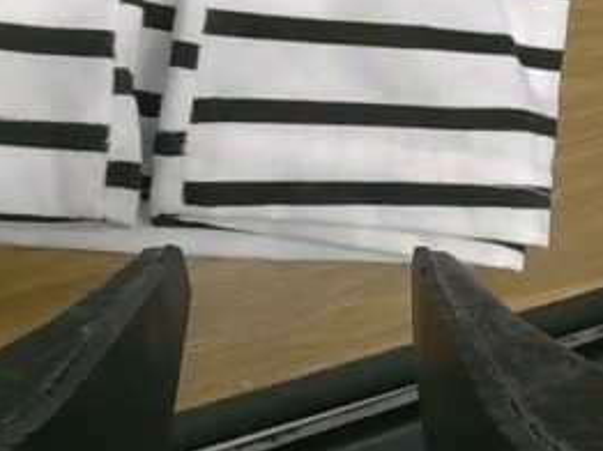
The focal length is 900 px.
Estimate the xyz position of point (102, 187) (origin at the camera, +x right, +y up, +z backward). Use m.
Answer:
(-0.040, 0.008, -0.181)

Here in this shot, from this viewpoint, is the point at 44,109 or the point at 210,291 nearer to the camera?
the point at 44,109

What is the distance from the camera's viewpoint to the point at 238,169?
7.76 inches

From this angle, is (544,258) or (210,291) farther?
(544,258)

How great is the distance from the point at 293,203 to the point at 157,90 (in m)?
0.04

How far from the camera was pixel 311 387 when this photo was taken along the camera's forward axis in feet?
0.75

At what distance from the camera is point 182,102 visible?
19.0cm

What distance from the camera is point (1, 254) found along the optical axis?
0.19 m

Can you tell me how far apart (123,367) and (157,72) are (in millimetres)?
94

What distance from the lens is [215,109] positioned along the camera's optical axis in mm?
194

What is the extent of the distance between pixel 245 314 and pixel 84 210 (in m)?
0.05

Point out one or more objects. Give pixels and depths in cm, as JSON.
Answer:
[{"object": "hem", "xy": [362, 228], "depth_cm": 21.3}]

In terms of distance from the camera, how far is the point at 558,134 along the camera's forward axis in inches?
9.60

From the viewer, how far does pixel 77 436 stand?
93mm

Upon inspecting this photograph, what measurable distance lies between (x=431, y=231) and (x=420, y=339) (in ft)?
0.25

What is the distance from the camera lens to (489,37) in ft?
0.71

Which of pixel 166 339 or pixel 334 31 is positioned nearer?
pixel 166 339

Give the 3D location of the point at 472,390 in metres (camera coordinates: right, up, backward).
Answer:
(0.018, -0.017, -0.093)
